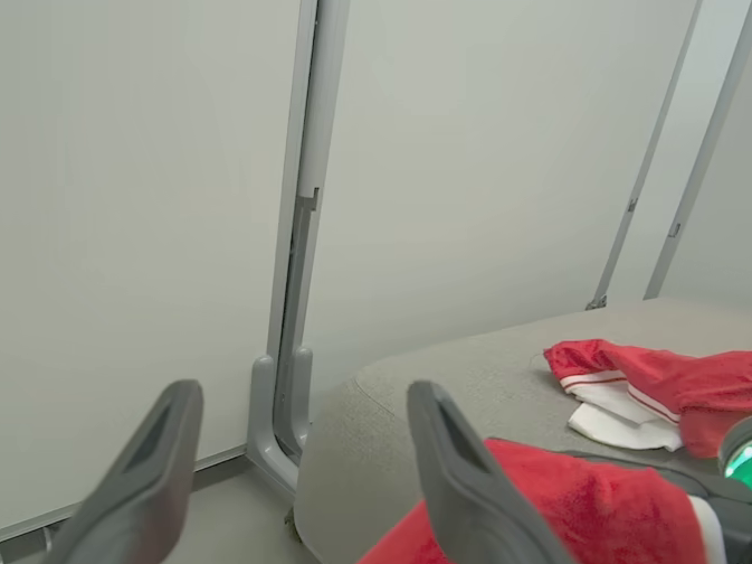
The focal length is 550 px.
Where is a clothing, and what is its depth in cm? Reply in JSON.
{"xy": [667, 398], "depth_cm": 47.0}
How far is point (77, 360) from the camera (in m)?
0.653
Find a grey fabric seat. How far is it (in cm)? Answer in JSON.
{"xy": [360, 490], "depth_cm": 56.6}
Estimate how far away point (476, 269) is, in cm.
110.4
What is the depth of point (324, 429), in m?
0.625
